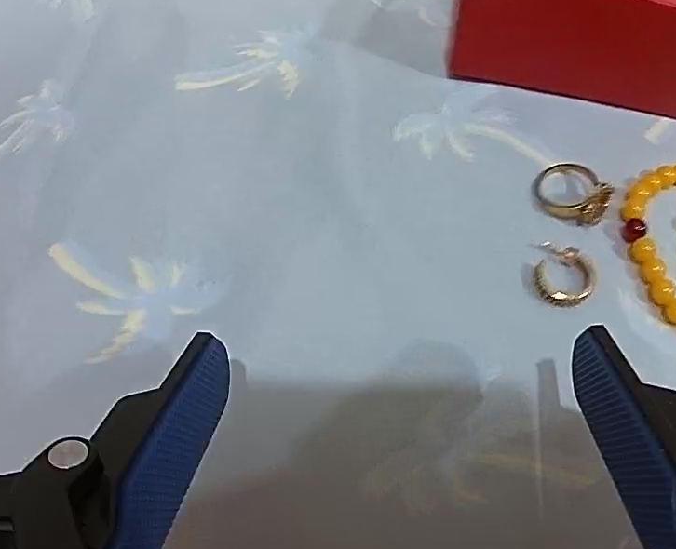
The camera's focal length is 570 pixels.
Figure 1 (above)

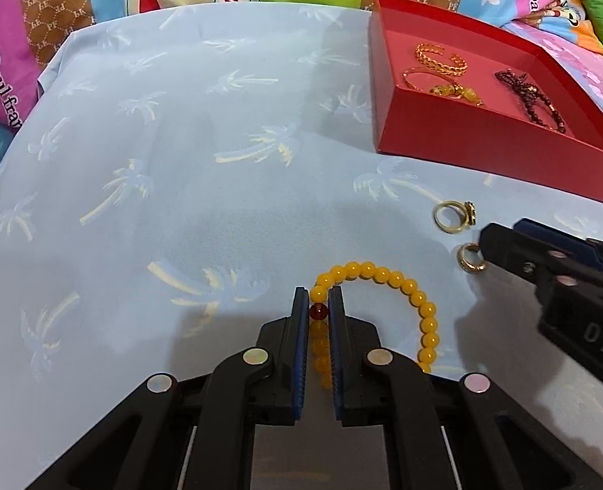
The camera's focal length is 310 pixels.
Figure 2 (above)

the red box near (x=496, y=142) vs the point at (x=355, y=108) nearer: red box near (x=496, y=142)
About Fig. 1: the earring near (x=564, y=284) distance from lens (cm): 15.7
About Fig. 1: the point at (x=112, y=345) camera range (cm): 15.3
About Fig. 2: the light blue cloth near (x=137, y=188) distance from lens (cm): 17.0
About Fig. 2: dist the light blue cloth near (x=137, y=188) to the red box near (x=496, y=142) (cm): 22.5
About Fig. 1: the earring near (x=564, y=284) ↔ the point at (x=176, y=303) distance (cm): 11.1
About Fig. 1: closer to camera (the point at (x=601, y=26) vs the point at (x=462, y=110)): point at (x=601, y=26)
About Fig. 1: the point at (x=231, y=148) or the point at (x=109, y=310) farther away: point at (x=231, y=148)
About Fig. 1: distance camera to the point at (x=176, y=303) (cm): 15.9
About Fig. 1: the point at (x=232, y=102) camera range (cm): 19.5
